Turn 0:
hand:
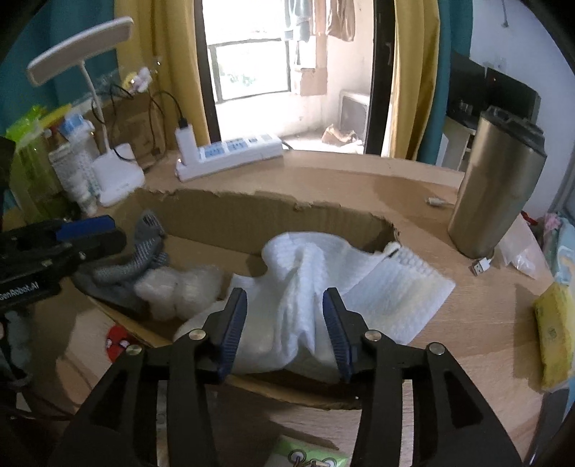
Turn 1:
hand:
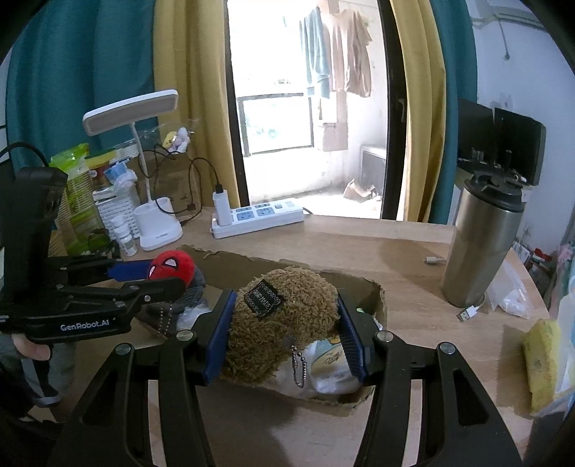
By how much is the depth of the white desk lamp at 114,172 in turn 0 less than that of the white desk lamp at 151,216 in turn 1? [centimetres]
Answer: 10.4 cm
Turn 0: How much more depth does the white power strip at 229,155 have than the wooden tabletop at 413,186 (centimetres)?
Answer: 4.5 cm
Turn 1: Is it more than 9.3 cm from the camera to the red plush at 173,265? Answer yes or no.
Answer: Yes
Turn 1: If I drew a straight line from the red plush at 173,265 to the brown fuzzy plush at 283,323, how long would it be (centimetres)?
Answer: 12.5 cm
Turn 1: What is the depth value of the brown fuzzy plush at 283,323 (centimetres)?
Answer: 9.7 cm
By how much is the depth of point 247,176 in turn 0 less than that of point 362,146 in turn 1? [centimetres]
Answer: 198.4 cm
